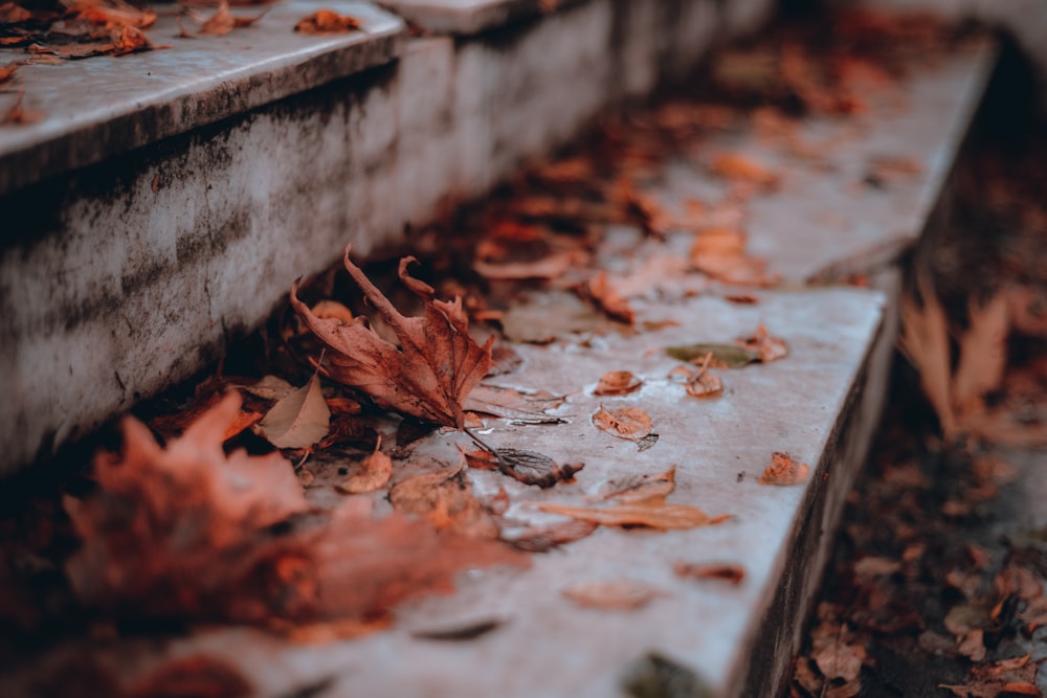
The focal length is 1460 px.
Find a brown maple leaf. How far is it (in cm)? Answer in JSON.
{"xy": [417, 356], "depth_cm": 69.3}
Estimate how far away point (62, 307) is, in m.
0.616
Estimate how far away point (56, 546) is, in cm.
58.7
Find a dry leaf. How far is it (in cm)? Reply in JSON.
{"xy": [182, 524], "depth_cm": 55.1}
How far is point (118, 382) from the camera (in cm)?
65.7
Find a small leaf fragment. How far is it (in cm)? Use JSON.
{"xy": [639, 514], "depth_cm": 62.7}
